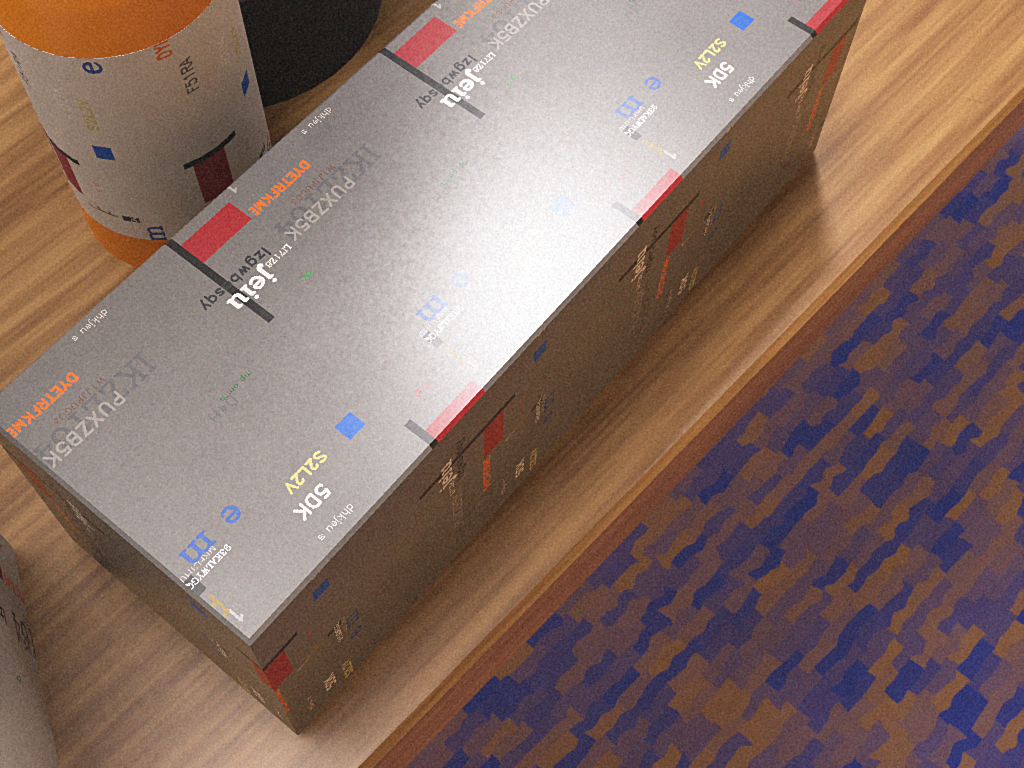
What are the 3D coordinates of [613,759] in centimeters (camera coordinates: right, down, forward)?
(7.0, 26.0, 95.0)

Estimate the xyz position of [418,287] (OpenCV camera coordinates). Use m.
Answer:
(-0.018, -0.019, 0.265)

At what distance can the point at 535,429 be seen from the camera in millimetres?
301

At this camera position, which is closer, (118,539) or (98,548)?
(118,539)

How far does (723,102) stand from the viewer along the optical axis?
0.941 feet

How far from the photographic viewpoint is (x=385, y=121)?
28.3 cm

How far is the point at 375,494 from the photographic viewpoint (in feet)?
0.80

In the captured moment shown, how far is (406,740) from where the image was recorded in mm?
299

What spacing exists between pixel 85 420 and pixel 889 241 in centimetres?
21.2

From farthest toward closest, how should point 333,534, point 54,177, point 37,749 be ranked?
point 54,177 → point 37,749 → point 333,534

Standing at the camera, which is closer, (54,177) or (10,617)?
(10,617)

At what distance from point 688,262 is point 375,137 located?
0.09 m

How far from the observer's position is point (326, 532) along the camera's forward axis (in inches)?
9.51

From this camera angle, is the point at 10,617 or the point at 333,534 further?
the point at 10,617

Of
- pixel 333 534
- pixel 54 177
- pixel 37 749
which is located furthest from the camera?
pixel 54 177

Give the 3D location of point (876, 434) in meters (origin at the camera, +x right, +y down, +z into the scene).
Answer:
(0.284, 0.039, 1.068)

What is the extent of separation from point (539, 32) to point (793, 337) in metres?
0.10

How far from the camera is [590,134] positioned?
0.28m

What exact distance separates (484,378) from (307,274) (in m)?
0.04

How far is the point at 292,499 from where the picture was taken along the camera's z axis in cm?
24.4

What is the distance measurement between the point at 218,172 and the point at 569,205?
0.301 feet

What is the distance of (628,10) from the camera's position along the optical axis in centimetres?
29.8

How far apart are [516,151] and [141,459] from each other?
3.82 inches
